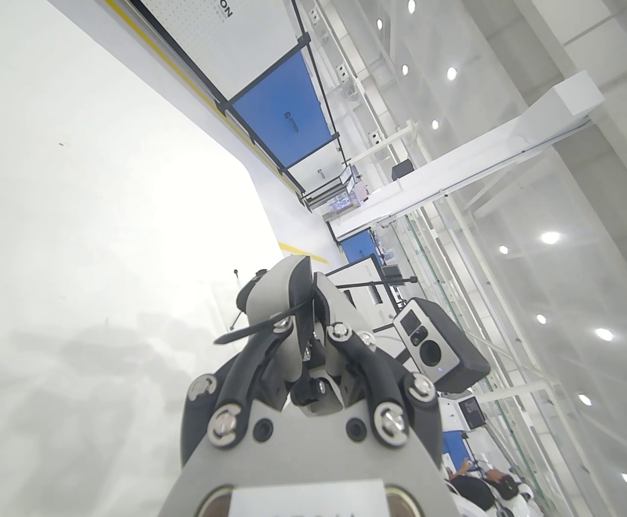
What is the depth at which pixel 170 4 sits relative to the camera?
1.411 metres

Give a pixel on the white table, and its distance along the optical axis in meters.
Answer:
(97,195), 0.215 meters

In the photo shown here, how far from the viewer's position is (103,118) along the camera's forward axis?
0.251 metres

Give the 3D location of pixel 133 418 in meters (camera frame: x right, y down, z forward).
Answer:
(-0.139, 0.120, 0.172)

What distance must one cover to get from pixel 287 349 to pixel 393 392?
4.2 centimetres

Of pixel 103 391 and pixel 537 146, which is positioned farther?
pixel 537 146

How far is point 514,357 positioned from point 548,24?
4.295m

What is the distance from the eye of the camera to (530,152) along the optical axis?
240.1cm

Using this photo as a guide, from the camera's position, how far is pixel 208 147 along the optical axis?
45.0 centimetres

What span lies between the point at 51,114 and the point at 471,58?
15.300ft

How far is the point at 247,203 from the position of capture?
20.12 inches

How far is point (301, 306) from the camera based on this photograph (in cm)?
10.8

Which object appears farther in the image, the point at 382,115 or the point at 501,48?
the point at 382,115

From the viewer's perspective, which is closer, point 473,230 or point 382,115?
point 473,230

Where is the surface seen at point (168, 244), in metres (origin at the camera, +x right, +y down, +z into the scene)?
(-0.174, -0.027, 0.270)

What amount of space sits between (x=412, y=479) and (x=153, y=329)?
0.787ft

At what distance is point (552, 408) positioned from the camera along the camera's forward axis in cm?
324.9

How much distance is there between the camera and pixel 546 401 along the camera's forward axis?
329.4 centimetres
